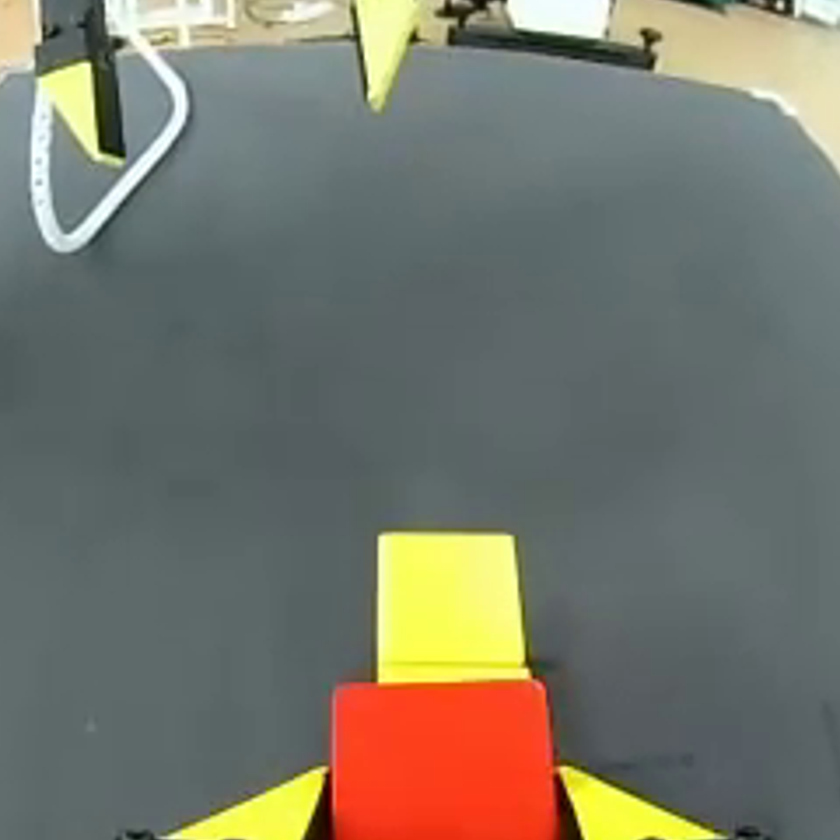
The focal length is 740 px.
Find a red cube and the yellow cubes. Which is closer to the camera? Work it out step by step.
Red cube: at (442, 785), depth ≈ 9.8 cm
Yellow cubes: at (453, 600), depth ≈ 15.4 cm
Depths: 9.8 < 15.4
Closer: red cube
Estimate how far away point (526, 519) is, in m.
0.274
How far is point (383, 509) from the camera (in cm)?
26.9
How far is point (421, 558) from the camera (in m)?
0.158
